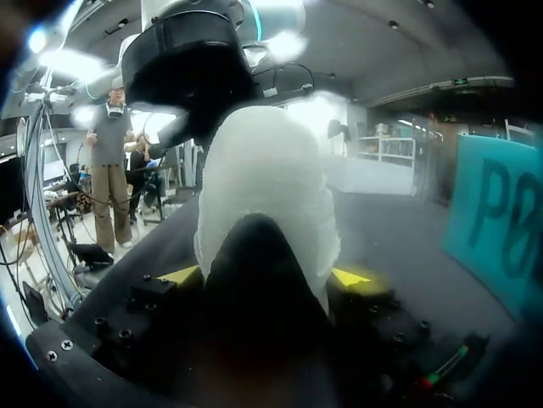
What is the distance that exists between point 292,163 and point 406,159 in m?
3.88

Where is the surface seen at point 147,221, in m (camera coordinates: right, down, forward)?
(-1.608, 0.204, 2.048)

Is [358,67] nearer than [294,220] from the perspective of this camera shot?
No

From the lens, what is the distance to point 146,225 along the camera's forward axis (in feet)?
6.51

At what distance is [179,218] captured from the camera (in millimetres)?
270

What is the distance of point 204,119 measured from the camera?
120 millimetres

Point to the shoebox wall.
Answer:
[501, 221]

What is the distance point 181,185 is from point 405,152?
3962 mm

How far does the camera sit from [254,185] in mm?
74

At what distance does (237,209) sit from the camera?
7.5cm

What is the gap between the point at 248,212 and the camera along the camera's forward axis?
0.07 meters

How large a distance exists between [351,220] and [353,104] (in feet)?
18.43

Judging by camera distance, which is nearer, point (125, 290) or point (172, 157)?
point (125, 290)

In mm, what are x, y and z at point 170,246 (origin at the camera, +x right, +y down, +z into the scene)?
(-110, 46, 183)

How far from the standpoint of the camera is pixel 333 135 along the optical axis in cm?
452.1

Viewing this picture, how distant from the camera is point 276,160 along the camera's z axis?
73 millimetres

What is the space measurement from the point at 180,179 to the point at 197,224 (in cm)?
213.5

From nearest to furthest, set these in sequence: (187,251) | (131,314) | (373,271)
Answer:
(131,314) < (373,271) < (187,251)
